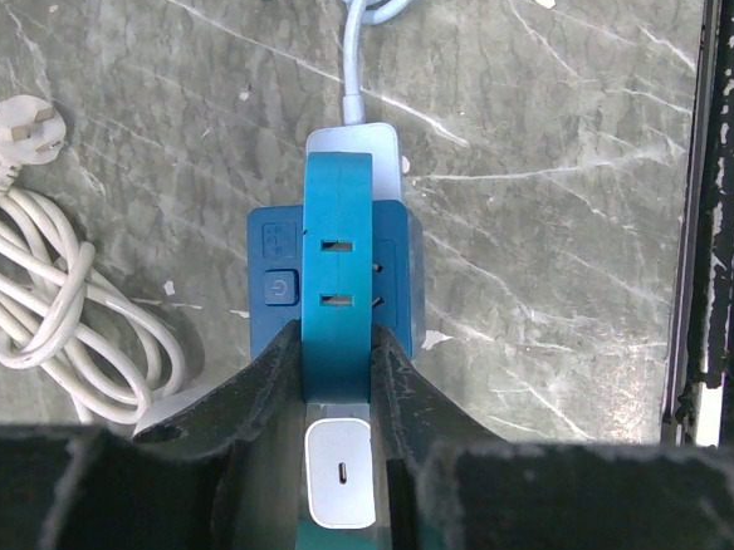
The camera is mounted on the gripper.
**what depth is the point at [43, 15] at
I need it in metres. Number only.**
0.311

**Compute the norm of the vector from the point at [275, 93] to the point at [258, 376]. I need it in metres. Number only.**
0.221

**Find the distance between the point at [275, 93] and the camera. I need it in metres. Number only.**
0.287

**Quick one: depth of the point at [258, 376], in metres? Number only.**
0.100

